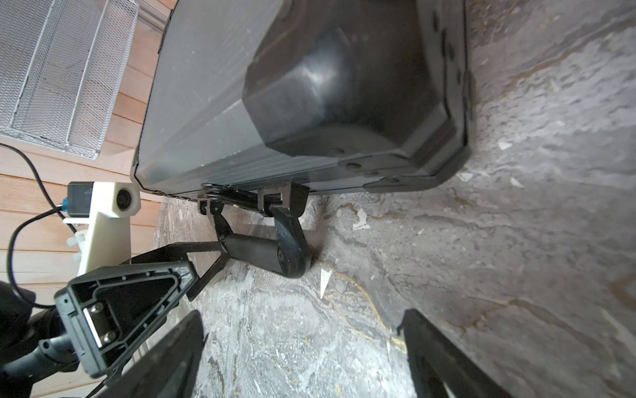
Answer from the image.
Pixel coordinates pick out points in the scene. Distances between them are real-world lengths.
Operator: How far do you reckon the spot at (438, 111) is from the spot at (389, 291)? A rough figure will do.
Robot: approx. 10 cm
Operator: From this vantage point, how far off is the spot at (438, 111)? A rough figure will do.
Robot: approx. 6 cm
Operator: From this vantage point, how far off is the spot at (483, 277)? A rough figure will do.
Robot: approx. 10 cm
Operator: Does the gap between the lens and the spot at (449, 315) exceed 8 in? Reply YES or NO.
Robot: NO
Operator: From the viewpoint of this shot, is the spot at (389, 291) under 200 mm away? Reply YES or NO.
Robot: YES
